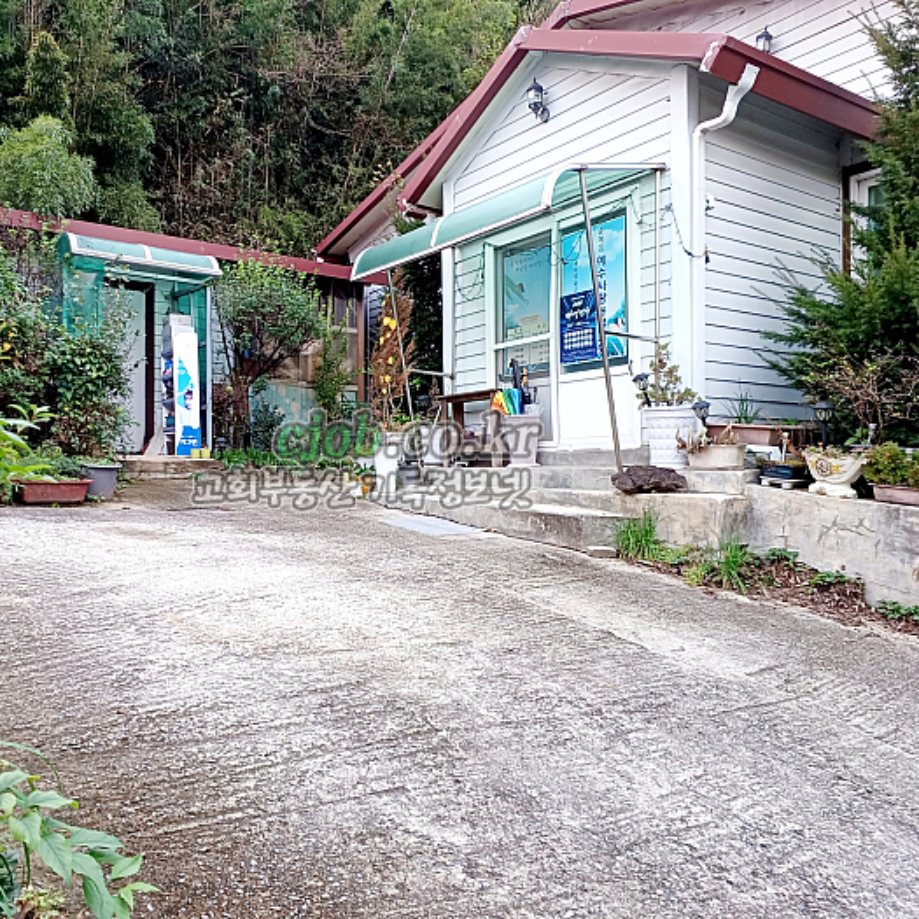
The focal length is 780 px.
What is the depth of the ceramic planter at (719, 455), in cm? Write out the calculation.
Opposite edges: (688, 457), (744, 457)
True size ≈ 39.1 cm
Apparent size = 744 - 688 = 56 px
Distance from the camera = focal length * true size / apparent size = 780 * 39.1 / 56 = 544.6 cm
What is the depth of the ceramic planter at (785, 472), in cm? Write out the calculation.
Opposite edges: (761, 468), (808, 472)
True size ≈ 31.5 cm
Apparent size = sqrt((808 - 761)^2 + (472 - 468)^2) = 47 px
Distance from the camera = focal length * true size / apparent size = 780 * 31.5 / 47 = 522.8 cm
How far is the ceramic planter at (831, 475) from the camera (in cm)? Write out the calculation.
Opposite edges: (805, 461), (867, 461)
True size ≈ 37.0 cm
Apparent size = 867 - 805 = 62 px
Distance from the camera = focal length * true size / apparent size = 780 * 37.0 / 62 = 465.5 cm
